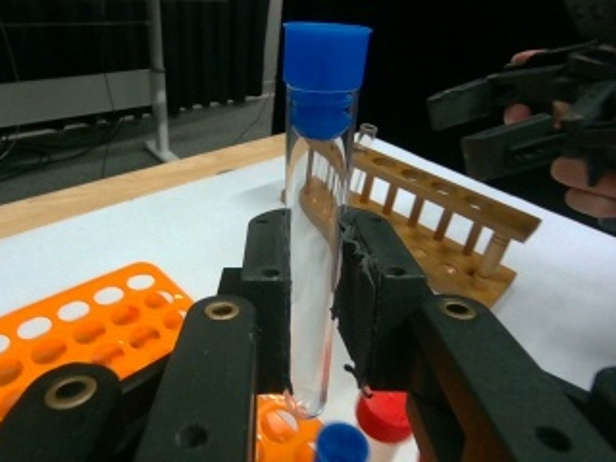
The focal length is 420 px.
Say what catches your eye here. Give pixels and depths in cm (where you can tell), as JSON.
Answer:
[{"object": "clear test tube", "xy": [314, 251]}, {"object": "blue cap", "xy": [326, 60], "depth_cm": 7.0}]

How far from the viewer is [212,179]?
0.501 metres

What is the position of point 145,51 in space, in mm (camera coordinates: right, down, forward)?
(-805, -890, 2003)

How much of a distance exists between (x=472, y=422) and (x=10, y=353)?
0.242 m

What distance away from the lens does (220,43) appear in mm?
2373

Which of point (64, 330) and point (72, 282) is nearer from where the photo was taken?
point (64, 330)

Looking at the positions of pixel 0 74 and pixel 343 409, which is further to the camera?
pixel 0 74

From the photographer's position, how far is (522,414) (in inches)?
2.08

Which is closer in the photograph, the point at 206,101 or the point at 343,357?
the point at 343,357

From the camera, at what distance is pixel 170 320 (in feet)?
0.828

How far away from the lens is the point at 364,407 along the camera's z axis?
5.47 inches

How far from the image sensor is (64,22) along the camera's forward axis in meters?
1.636

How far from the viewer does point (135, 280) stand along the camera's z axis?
340 mm

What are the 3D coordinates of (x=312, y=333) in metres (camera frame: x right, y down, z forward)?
(0.001, 0.023, 0.093)

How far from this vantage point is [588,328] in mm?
369

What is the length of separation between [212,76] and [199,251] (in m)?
2.314

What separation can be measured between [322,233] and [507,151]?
16.4 cm

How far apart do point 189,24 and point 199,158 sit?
1.939 metres
